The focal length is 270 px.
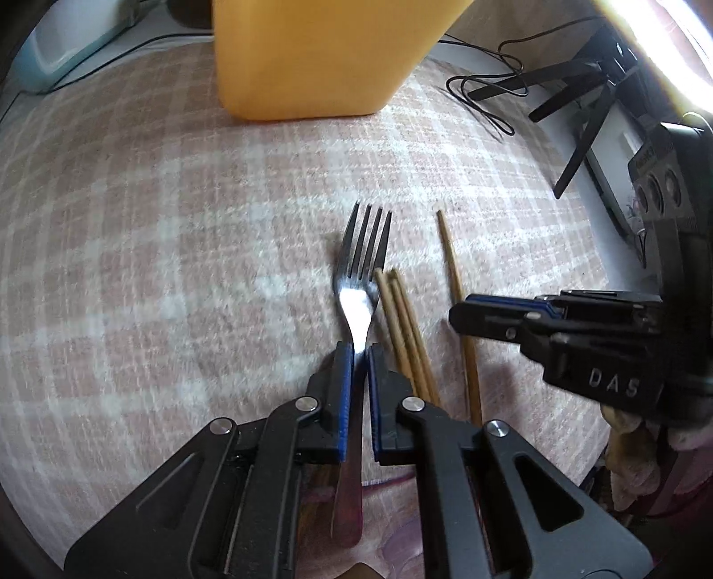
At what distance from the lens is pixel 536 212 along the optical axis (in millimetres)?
215

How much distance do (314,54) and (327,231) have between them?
9.3 centimetres

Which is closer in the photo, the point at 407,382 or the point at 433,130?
the point at 407,382

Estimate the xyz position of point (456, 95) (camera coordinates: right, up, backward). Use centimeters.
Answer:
(9.9, 18.7, -21.6)

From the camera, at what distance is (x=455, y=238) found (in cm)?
16.7

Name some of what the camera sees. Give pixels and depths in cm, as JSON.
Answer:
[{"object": "fork", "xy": [361, 267], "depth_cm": 13.7}]

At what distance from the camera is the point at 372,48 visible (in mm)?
101

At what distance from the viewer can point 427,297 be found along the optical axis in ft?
0.489

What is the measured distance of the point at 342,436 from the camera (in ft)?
0.227

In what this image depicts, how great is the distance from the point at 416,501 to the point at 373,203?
0.177 metres

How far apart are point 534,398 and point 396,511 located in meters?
0.131

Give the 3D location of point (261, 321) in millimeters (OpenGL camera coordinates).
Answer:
(-43, -18, -117)

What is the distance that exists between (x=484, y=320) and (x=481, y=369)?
0.046 m

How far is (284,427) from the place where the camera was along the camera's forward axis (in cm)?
6.7

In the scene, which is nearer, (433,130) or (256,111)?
(256,111)

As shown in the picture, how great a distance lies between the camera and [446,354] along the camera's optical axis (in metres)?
0.145

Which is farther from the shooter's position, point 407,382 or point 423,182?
point 423,182

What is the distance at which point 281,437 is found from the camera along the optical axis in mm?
64
